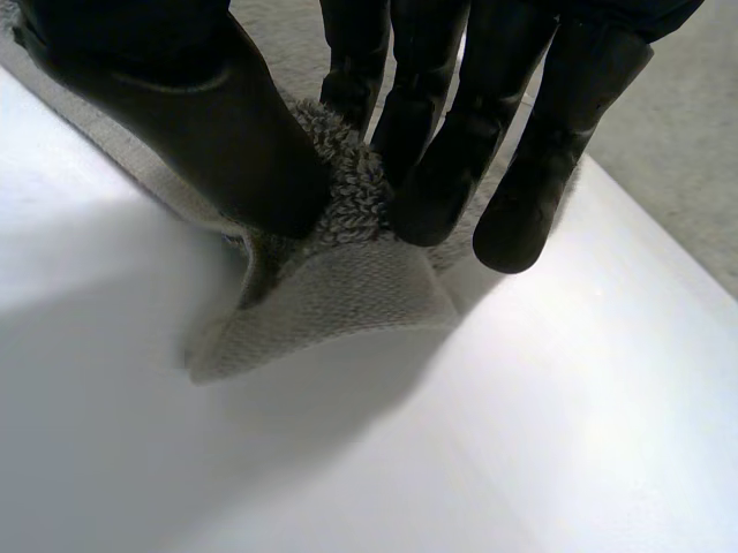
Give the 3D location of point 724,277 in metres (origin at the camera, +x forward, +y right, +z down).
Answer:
(0.525, 0.420, 0.005)

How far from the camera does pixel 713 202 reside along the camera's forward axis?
0.514m

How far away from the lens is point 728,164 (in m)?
0.497

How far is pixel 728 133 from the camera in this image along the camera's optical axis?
0.491 m

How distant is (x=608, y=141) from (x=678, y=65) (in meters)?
0.101

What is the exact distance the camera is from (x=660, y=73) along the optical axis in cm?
51.1

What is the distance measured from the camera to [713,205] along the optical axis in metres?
0.515

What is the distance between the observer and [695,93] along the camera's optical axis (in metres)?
0.498

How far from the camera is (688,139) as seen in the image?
51.2cm

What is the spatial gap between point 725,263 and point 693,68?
22.3 cm

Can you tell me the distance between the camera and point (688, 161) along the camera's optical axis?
517 millimetres

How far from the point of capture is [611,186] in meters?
0.535

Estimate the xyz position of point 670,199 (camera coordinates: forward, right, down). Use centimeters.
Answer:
(53.6, 36.4, -8.7)

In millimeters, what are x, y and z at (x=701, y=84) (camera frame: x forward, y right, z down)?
(493, 369, -206)
